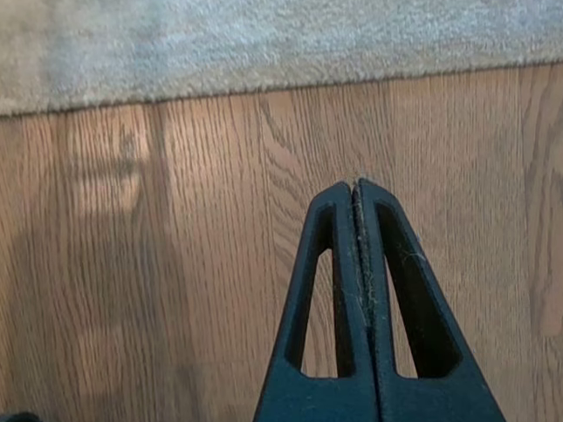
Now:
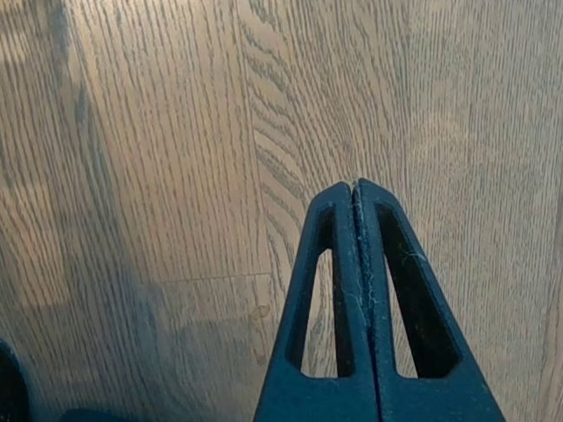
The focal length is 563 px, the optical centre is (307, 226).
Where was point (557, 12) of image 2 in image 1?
[507, 139]
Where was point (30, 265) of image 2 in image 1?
[77, 348]
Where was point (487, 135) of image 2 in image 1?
[462, 235]
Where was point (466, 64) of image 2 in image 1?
[441, 178]
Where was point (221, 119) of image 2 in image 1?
[247, 221]
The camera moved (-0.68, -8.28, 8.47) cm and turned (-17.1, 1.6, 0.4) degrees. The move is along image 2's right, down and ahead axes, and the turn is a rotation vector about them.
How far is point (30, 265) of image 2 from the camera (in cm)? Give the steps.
Same point in image 1: (77, 348)
Lens distortion: small
With the camera's turn undone = (77, 348) rotated by (17.1, -1.6, -0.4) degrees = (63, 180)
Shift in y = 180 - 265 = -85 px
Pixels from centre = 180 - 226 = -46 px
Depth = (focal length * move down - pixels from centre * move ahead) / shift = (563 * (-8.28) - (-46) * 8.47) / (-85) = (-4661.64 - (-389.62)) / (-85) = -4272.02 / (-85) = 50.3 cm
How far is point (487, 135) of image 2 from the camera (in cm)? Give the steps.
Same point in image 1: (462, 235)
Lens distortion: small
With the camera's turn undone = (462, 235) rotated by (17.1, -1.6, -0.4) degrees = (451, 62)
Shift in y = 62 - 135 = -73 px
Pixels from centre = 62 - 226 = -164 px
Depth = (focal length * move down - pixels from centre * move ahead) / shift = (563 * (-8.28) - (-164) * 8.47) / (-73) = (-4661.64 - (-1389.08)) / (-73) = -3272.56 / (-73) = 44.8 cm
